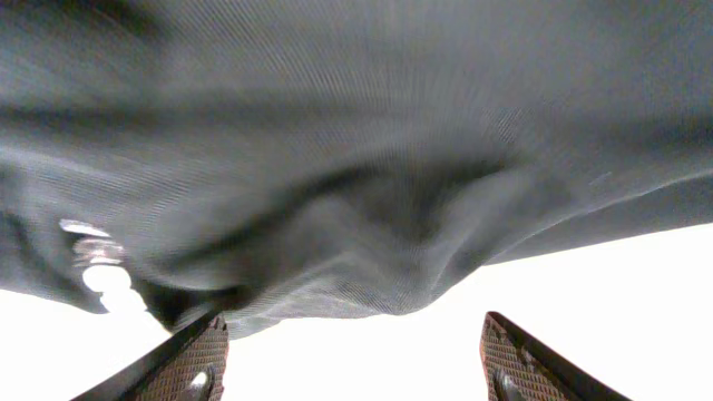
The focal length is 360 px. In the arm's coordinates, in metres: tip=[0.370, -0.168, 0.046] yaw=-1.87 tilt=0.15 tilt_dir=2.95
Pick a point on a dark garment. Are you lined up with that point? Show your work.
Dark garment: pixel (461, 170)
Where the gripper would land: (352, 215)
Gap right in the picture ≈ 0.037 m
Gap up in the picture ≈ 0.021 m
Picture right, in the arm's axes = (cos(yaw), sin(yaw)) = (cos(-1.87), sin(-1.87)) = (-0.295, -0.956)
Picture up, in the arm's axes = (-sin(yaw), cos(yaw)) = (0.956, -0.295)
Move = gap right × picture right + gap up × picture up = 0.037 × (-0.295, -0.956) + 0.021 × (0.956, -0.295) = (0.009, -0.042) m
Target = tip + move = (0.370, -0.168) + (0.009, -0.042) = (0.379, -0.210) m
Distance to move = √(0.009² + (-0.042)²) = 0.043 m
Lined up (within 0.02 m)? 0.043 ≥ 0.02, so no
